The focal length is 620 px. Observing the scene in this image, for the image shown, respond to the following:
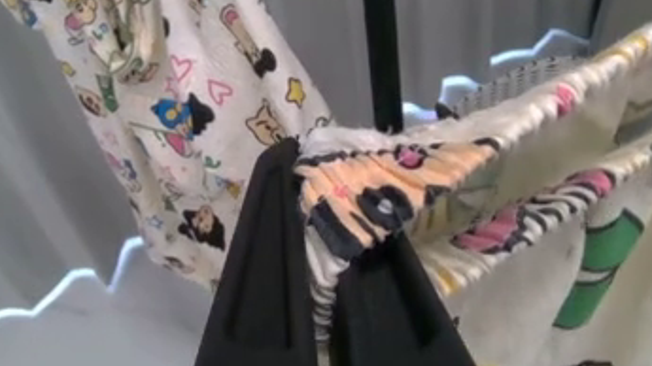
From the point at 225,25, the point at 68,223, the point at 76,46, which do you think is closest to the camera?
the point at 225,25

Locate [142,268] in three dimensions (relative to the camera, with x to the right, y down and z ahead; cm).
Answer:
(-44.5, 21.0, 144.3)

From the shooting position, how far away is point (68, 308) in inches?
53.97

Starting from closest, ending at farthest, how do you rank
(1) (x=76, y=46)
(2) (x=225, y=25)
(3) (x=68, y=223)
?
(2) (x=225, y=25), (1) (x=76, y=46), (3) (x=68, y=223)

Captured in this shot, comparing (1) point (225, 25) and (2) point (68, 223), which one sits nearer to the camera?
(1) point (225, 25)

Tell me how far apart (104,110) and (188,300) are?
780 millimetres

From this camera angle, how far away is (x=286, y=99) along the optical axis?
52.7 cm

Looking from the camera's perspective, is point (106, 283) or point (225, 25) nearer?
point (225, 25)

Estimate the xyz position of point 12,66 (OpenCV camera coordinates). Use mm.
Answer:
(-590, -219, 1084)

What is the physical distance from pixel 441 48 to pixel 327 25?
41.2 cm

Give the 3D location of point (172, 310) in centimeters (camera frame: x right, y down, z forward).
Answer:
(-34.4, 28.7, 134.3)

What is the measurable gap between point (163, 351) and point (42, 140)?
0.510m

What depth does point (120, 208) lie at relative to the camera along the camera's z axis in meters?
1.393

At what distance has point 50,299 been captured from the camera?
1389 millimetres

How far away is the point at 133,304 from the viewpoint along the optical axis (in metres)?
1.367

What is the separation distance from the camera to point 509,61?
1.935 m

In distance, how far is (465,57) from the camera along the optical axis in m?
1.804

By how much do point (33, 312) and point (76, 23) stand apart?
101.3 cm

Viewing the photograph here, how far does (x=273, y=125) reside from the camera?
0.550 meters

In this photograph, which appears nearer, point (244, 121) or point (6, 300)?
point (244, 121)

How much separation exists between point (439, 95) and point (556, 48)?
1.617 feet

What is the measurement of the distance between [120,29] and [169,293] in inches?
36.05

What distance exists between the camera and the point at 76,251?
1.384 meters
